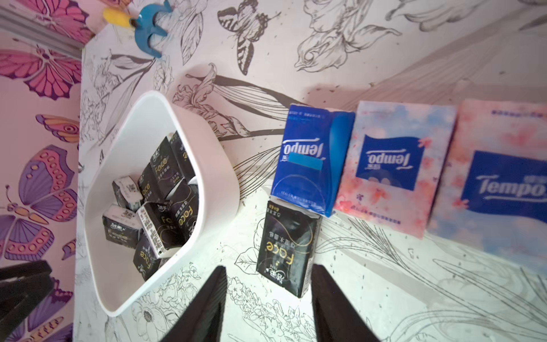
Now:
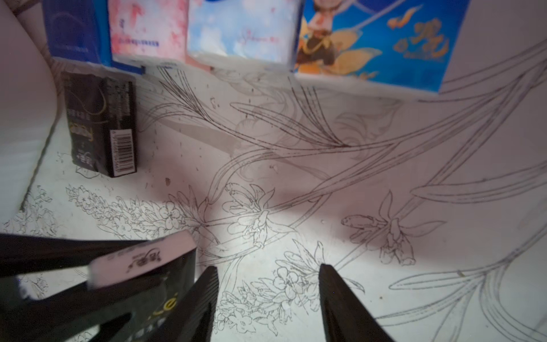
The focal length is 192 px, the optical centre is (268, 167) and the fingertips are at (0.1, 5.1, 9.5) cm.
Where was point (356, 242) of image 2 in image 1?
out of view
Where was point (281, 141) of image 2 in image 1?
[502, 313]
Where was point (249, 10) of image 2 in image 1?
[525, 233]
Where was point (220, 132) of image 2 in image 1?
[416, 281]
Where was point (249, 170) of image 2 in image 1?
[453, 328]
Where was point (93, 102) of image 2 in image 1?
[302, 236]
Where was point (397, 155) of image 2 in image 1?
out of view
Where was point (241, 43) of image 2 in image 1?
[509, 251]
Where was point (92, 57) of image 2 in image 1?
[317, 210]
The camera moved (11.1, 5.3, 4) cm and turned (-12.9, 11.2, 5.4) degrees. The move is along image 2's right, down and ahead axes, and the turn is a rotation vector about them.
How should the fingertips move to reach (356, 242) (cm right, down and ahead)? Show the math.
Same point in image 1: out of view, so can't triangulate
Depth ≈ 11.0 cm
Right of the camera ≈ 5.0 cm
Down from the camera ≈ 4.0 cm
From the fingertips = (right, down, depth) - fingertips = (5.0, 4.0, 11.0) - (0.1, 5.1, 9.5) = (4.9, -1.1, 1.5) cm
Between the fingers? no
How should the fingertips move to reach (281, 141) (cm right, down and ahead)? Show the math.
Same point in image 1: (502, 313)
Lens distortion: small
With the camera's turn undone = (502, 313) rotated by (12.9, -11.2, -5.4) degrees = (416, 222)
Shift in x = 416 - 281 = 135 px
Pixels from centre = 416 - 268 = 148 px
Depth = (focal length * move right - pixels from centre * move ahead) / shift = (192 * 11.1 - 148 * 4) / 135 = (2131.2 - 592) / 135 = 1539.2 / 135 = 11.4 cm
Right of the camera ≈ 0.7 cm
Down from the camera ≈ -1.4 cm
From the fingertips = (right, down, depth) - fingertips = (0.7, -1.4, 11.4) - (0.1, 5.1, 9.5) = (0.6, -6.5, 1.9) cm
Between the fingers? no
